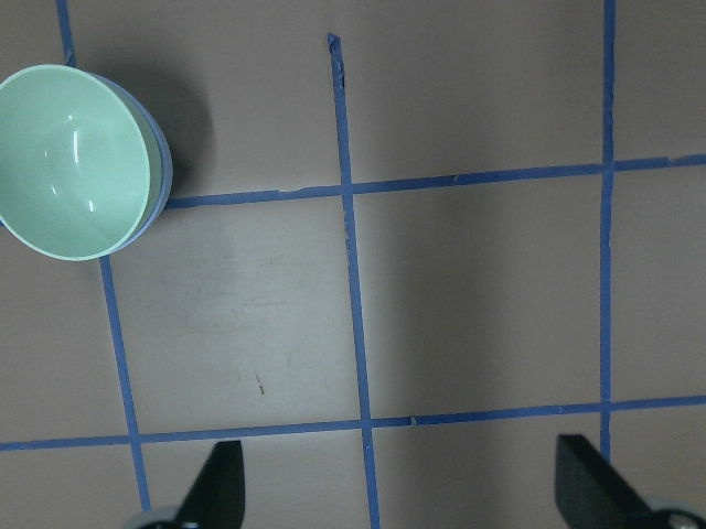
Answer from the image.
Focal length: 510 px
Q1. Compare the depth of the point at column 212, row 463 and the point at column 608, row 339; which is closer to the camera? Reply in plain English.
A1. Of the two, the point at column 212, row 463 and the point at column 608, row 339, the one nearest the camera is the point at column 212, row 463.

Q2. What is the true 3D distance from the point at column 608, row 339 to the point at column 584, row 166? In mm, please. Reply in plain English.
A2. The point at column 608, row 339 and the point at column 584, row 166 sit about 170 mm from each other.

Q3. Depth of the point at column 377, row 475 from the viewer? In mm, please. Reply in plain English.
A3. Relative to the camera, the point at column 377, row 475 sits at a depth of 531 mm.

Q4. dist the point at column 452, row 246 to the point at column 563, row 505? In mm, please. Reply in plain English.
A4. Taking depth into account, the point at column 452, row 246 and the point at column 563, row 505 are 359 mm apart.

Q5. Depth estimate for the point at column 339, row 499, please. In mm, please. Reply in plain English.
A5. The point at column 339, row 499 sits 537 mm from the camera.

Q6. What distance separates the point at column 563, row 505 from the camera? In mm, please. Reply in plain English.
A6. The range from the camera to the point at column 563, row 505 is 140 mm.

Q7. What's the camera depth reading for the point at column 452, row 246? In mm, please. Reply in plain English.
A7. The estimated depth of the point at column 452, row 246 from the camera is 487 mm.

